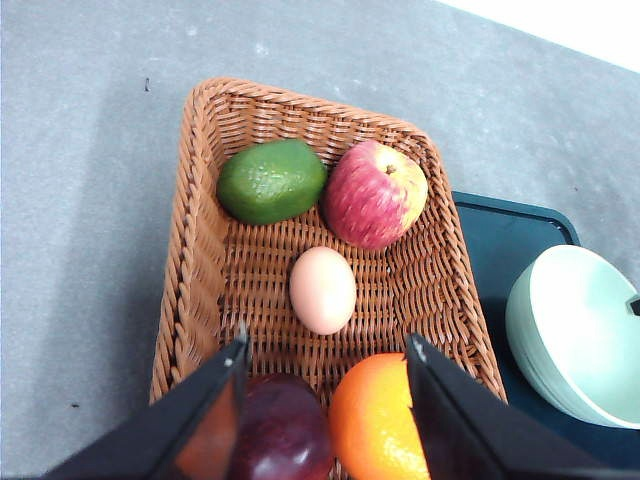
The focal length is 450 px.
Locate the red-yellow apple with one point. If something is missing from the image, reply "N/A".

(374, 193)

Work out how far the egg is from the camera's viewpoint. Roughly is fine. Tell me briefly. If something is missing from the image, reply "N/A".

Roughly 0.28 m.

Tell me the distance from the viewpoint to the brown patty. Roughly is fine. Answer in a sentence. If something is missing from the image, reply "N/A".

N/A

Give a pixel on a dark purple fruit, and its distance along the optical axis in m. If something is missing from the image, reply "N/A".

(286, 434), 0.21 m

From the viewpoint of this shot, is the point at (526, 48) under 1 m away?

Yes.

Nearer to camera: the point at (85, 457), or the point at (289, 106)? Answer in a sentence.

Pretty sure it's the point at (85, 457).

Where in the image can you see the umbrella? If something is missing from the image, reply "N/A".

N/A

